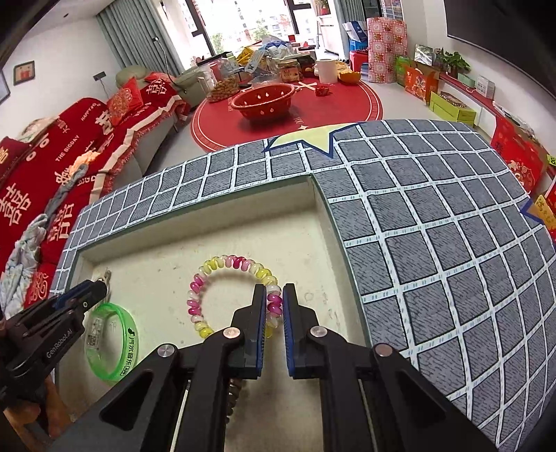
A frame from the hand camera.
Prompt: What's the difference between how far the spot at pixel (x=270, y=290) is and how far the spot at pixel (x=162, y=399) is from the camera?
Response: Approximately 84 millimetres.

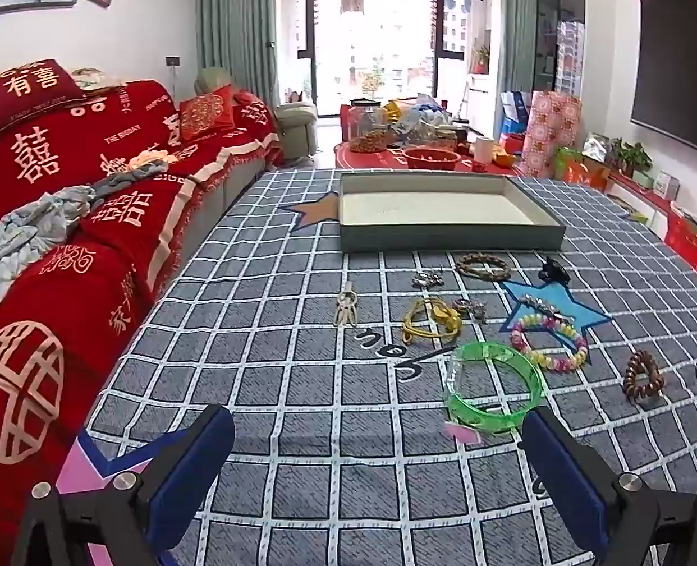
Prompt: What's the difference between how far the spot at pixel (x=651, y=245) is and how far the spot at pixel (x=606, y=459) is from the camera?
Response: Approximately 249 millimetres.

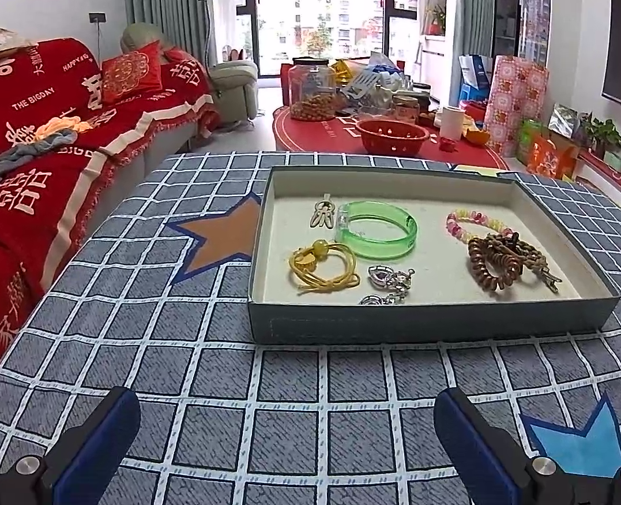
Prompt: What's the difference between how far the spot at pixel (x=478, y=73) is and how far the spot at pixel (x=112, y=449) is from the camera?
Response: Approximately 2441 millimetres.

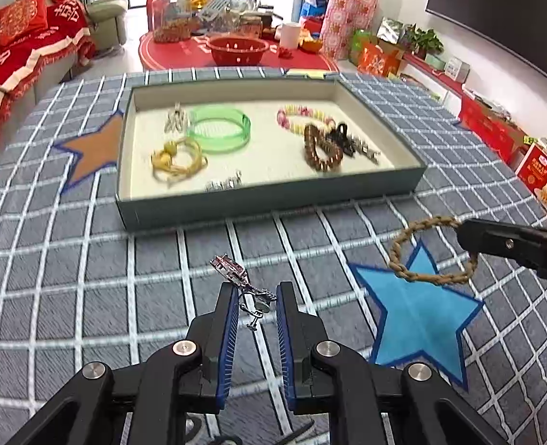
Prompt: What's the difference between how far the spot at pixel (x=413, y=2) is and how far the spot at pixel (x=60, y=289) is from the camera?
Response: Approximately 1705 millimetres.

